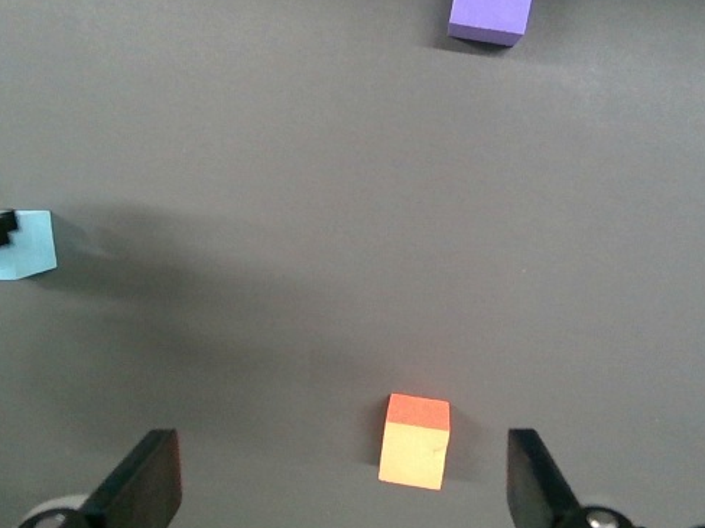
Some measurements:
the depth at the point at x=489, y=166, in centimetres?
Estimated at 51.4 cm.

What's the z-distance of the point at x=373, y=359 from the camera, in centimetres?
Close to 56.8 cm.

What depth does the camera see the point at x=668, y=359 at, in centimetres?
52.5 cm.

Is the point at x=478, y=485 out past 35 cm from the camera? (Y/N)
Y

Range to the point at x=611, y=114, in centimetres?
I'd say 48.9 cm.

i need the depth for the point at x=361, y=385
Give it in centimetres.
Looks like 57.5 cm.

